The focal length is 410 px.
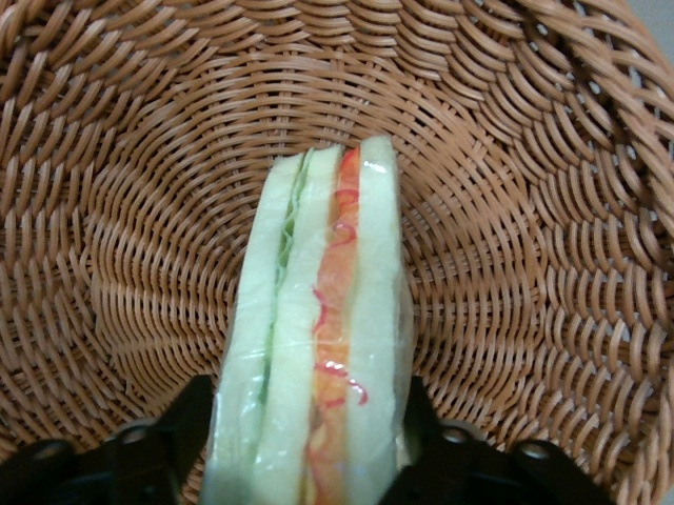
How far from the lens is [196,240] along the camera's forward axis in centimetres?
18.8

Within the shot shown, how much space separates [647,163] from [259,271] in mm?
116

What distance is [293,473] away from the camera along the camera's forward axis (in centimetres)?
9.2

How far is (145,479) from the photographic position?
88 mm

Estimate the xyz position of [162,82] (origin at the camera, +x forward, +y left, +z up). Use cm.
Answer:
(16.9, 7.4, 7.3)

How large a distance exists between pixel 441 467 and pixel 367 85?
5.29 inches

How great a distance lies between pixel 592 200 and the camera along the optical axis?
5.45 inches

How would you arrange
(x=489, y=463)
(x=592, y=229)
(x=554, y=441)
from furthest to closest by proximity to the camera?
(x=554, y=441), (x=592, y=229), (x=489, y=463)

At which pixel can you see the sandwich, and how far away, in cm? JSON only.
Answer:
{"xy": [316, 337], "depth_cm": 10.6}

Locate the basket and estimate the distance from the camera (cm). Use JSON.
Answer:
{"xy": [126, 210], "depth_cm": 19.0}

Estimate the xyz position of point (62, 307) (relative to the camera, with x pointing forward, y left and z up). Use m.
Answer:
(0.200, 0.136, -0.024)

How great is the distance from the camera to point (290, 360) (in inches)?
4.08

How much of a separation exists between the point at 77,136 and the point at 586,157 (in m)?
0.20

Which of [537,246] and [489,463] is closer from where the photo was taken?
[489,463]

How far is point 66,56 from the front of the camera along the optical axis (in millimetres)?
148

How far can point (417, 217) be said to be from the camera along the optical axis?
0.17 m

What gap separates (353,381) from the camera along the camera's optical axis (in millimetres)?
100

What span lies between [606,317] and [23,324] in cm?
24.8

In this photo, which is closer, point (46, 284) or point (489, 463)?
point (489, 463)
